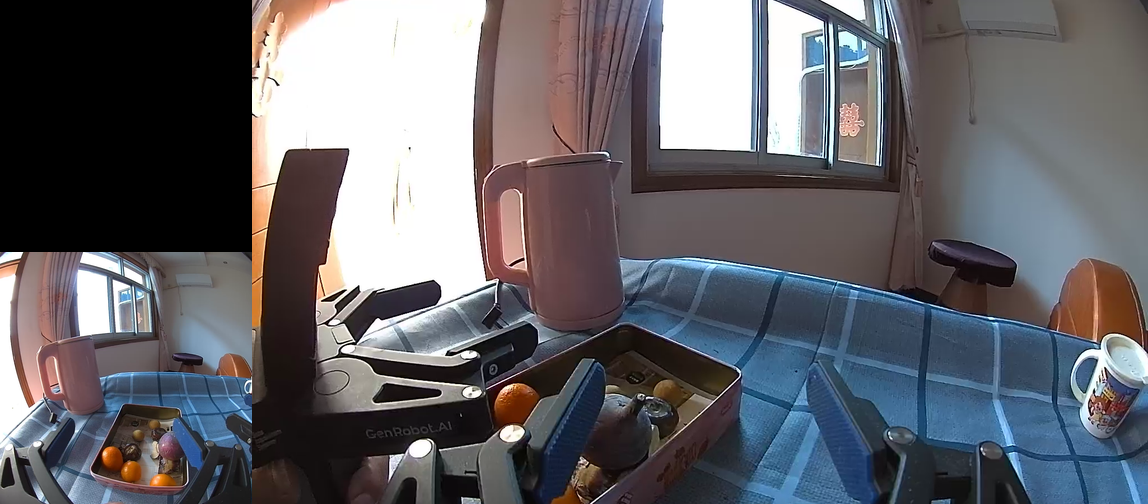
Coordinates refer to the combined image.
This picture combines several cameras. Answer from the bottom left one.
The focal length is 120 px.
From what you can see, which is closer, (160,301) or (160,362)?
(160,301)

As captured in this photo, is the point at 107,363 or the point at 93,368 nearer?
the point at 93,368

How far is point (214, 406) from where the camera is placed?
0.318 metres

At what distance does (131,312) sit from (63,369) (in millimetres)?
1753

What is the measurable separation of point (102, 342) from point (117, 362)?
0.336 metres

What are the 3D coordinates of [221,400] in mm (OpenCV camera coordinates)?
(365, 81, 340)

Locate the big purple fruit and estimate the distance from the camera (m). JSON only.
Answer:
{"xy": [170, 447], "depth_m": 0.141}

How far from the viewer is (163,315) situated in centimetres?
209.7

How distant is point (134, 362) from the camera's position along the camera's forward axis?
69.80 inches

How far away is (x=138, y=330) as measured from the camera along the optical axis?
193.1cm

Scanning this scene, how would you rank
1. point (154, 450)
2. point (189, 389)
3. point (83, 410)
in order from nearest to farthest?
point (154, 450)
point (83, 410)
point (189, 389)

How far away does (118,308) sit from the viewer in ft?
4.819

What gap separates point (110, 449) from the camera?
16.7 cm

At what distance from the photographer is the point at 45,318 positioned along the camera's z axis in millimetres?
658

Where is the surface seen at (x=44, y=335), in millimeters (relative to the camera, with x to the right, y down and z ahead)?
(-631, -346, 722)

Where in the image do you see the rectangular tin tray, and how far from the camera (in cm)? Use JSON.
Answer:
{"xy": [105, 443], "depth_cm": 18.8}

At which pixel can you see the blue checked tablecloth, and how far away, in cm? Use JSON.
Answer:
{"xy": [195, 391], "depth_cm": 39.6}

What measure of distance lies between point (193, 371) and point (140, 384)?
1.961m

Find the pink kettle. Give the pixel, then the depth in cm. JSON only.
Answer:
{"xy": [76, 376], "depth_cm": 30.5}

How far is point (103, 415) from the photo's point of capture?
1.040ft

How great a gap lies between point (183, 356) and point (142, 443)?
198.2 cm
